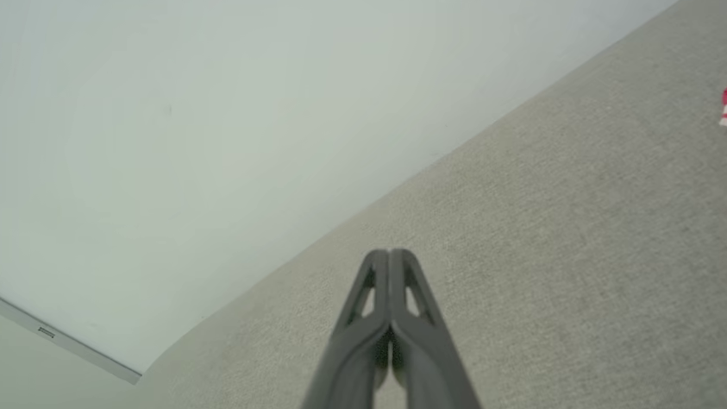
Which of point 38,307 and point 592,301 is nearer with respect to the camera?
point 592,301

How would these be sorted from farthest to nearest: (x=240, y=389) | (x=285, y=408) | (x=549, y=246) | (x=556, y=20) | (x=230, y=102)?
(x=230, y=102)
(x=556, y=20)
(x=240, y=389)
(x=285, y=408)
(x=549, y=246)

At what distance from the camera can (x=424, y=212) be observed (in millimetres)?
396

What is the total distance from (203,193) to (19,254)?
0.476 meters

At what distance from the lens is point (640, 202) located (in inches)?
9.12

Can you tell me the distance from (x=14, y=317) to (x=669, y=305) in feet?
4.142

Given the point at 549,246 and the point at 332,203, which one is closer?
the point at 549,246

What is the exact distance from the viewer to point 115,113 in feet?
2.250

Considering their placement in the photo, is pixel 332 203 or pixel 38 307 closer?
pixel 332 203

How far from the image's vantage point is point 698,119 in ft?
0.807

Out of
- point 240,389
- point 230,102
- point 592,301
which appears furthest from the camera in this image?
point 230,102

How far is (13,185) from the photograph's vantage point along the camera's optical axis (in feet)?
2.586

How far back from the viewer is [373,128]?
64.7 cm

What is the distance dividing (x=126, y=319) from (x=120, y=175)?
0.392 meters

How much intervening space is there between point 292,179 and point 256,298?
22.3cm

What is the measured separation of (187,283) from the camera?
0.869 meters

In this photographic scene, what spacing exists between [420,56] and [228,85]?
28.2 cm

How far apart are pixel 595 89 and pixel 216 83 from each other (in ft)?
1.660

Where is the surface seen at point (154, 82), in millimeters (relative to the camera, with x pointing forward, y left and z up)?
(651, 308, 180)

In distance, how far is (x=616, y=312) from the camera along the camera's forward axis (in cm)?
19.6

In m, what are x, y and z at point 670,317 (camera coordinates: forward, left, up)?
(0.177, -0.139, -0.051)

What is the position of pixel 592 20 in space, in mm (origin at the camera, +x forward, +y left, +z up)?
(536, -292, 236)

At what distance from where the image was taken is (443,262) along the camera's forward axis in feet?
1.038
